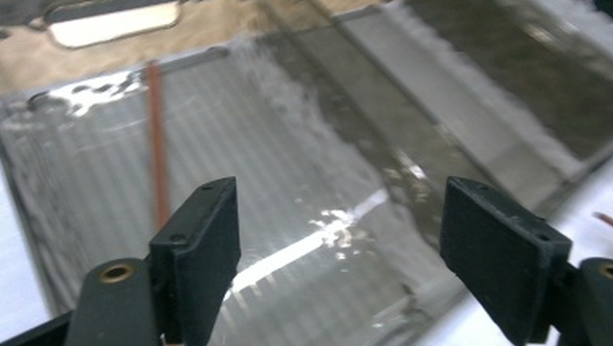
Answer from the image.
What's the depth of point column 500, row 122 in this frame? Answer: about 31.4 cm
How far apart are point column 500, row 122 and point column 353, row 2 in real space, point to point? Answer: about 18.9 cm
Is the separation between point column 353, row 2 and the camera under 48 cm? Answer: yes
